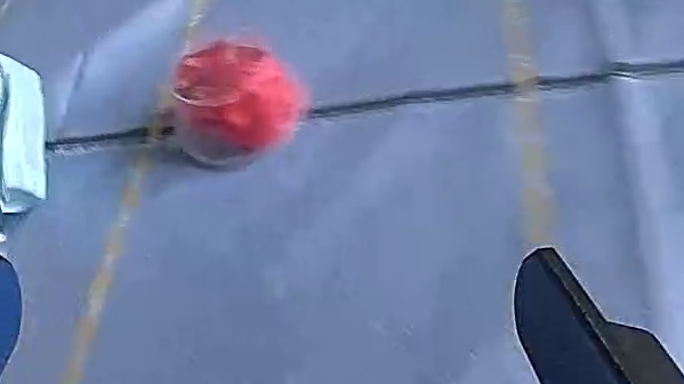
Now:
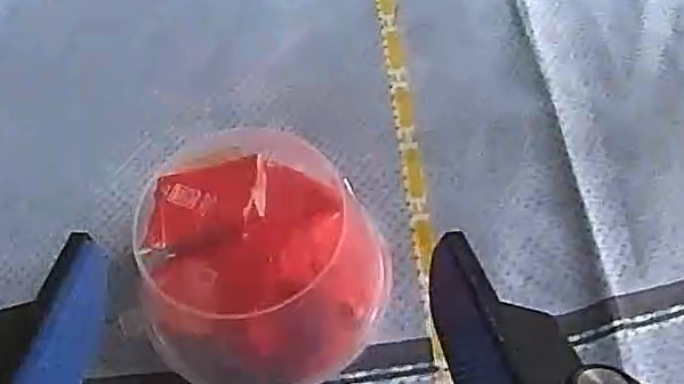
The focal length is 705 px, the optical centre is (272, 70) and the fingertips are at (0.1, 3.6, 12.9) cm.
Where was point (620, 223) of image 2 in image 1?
[628, 37]
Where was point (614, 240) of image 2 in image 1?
[623, 44]
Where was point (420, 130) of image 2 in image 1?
out of view
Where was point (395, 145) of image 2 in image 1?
[503, 1]
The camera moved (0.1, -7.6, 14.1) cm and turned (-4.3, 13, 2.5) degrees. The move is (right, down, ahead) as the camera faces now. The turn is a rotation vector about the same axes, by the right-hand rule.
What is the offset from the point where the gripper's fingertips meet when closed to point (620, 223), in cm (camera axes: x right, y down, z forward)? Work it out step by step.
Same point in image 1: (628, 37)
Lens distortion: too large to triangulate
Depth ≈ 14.9 cm
Right of the camera ≈ 8.2 cm
Down from the camera ≈ 3.6 cm
From the fingertips = (right, down, depth) − fingertips = (8.2, 3.6, 14.9) − (0.1, 3.6, 12.9) = (8.1, 0.0, 2.0) cm
Between the fingers? no
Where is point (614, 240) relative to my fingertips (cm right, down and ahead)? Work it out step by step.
Same point in image 1: (623, 44)
Lens distortion: too large to triangulate
Depth ≈ 14.7 cm
Right of the camera ≈ 8.0 cm
Down from the camera ≈ 3.9 cm
From the fingertips = (right, down, depth) − fingertips = (8.0, 3.9, 14.7) − (0.1, 3.6, 12.9) = (7.9, 0.3, 1.8) cm
Between the fingers? no
